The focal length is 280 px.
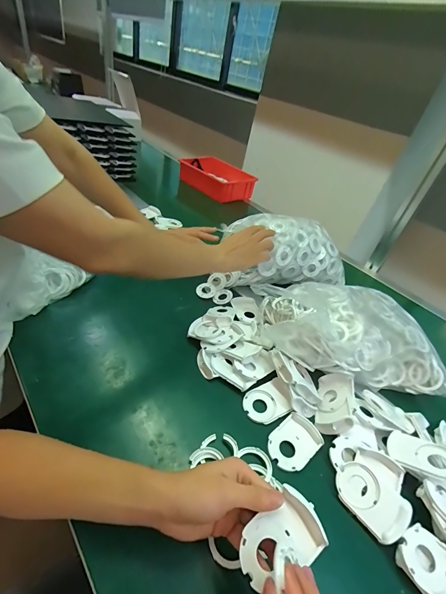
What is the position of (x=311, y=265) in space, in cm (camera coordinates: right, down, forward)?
(21.8, -7.8, 70.2)

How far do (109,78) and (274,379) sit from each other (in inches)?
88.07

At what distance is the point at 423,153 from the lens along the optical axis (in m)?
1.031

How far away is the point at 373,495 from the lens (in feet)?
1.196

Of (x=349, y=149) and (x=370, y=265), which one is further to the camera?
(x=349, y=149)

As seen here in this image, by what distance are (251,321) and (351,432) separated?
0.860 feet

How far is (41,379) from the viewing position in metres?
0.415

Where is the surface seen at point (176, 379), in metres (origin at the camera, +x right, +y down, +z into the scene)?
(-0.076, 0.135, 0.462)

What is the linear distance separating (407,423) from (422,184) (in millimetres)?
643

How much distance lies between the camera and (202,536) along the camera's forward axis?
0.925 feet

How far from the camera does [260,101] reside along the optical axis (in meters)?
1.460

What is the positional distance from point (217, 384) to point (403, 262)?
173.7 cm

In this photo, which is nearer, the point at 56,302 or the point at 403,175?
the point at 56,302

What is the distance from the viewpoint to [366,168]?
69.71 inches

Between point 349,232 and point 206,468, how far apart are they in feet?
6.898

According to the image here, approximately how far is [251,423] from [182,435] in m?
0.106

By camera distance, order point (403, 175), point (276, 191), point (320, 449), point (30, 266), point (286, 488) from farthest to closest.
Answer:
1. point (276, 191)
2. point (403, 175)
3. point (30, 266)
4. point (320, 449)
5. point (286, 488)

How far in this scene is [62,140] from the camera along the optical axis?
491 millimetres

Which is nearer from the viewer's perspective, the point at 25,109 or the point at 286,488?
the point at 286,488

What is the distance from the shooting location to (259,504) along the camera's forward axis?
0.269 meters

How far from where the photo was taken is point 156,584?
0.279 metres

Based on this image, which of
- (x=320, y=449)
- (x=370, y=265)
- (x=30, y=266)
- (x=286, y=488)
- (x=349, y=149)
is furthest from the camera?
(x=349, y=149)

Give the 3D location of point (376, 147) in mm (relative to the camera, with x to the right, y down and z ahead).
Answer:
(900, -878, 1661)
